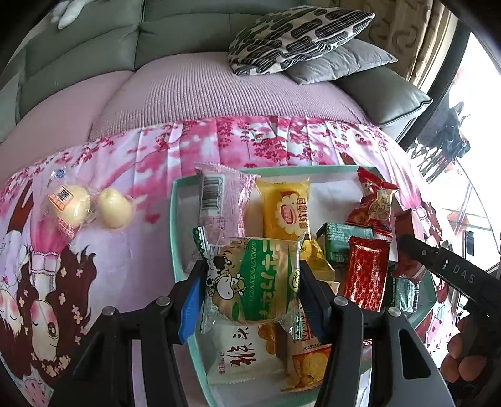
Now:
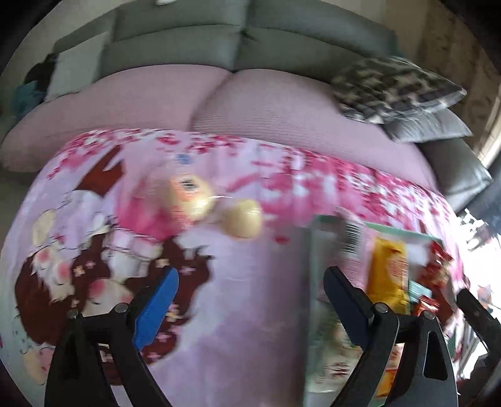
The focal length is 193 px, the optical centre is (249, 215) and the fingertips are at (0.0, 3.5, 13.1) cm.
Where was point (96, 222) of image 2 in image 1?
[21, 254]
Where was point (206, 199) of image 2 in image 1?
[79, 202]
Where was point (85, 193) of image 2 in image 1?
[11, 233]
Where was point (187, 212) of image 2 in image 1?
[66, 220]
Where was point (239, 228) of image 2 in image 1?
[107, 219]
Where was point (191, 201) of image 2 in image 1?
[66, 209]
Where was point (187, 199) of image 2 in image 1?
[63, 208]
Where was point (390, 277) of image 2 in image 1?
[283, 226]
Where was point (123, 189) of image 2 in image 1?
[32, 218]
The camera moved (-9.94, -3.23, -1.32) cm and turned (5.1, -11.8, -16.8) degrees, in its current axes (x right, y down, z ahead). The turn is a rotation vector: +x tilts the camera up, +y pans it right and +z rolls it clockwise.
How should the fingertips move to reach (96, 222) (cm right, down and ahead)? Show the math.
Same point in image 1: (21, 254)
Lens distortion: too large to triangulate
Estimated depth ≈ 18.6 cm
Right of the camera ≈ -19.3 cm
Down from the camera ≈ 0.9 cm
Offset = (right, down, depth) - fingertips = (-19.3, 0.9, 18.6) - (0.0, 3.5, 13.1) = (-19.3, -2.6, 5.5) cm
Would the fingertips close on that exact spot? no
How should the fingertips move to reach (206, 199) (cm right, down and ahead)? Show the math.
Same point in image 1: (79, 202)
Lens distortion: too large to triangulate
Estimated depth ≈ 20.0 cm
Right of the camera ≈ -4.6 cm
Down from the camera ≈ -1.7 cm
Offset = (right, down, depth) - fingertips = (-4.6, -1.7, 20.0) - (0.0, 3.5, 13.1) = (-4.6, -5.2, 6.9) cm
Would the fingertips close on that exact spot? no
